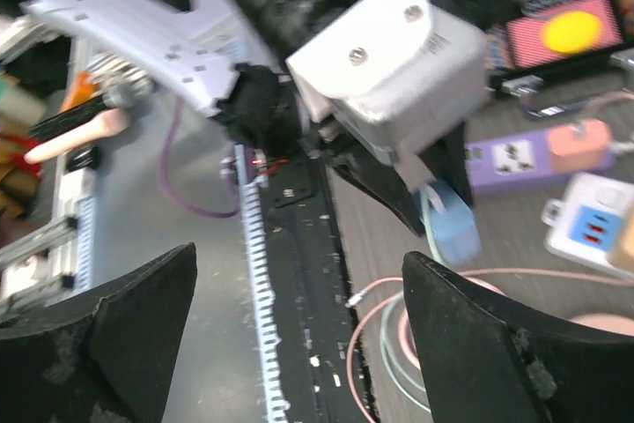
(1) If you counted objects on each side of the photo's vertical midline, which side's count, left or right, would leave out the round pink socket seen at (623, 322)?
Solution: left
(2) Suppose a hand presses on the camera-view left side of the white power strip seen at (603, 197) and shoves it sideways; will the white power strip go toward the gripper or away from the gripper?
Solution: away from the gripper
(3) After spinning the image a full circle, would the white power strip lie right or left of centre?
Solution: right
